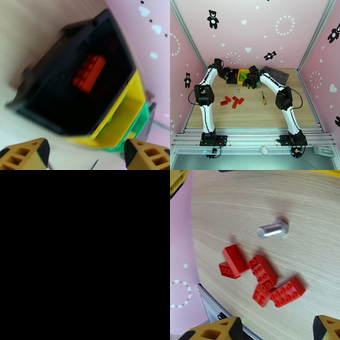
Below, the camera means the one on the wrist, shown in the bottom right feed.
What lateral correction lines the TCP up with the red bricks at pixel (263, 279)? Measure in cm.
left: 2.5
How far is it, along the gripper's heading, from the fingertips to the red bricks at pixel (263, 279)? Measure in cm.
14.0
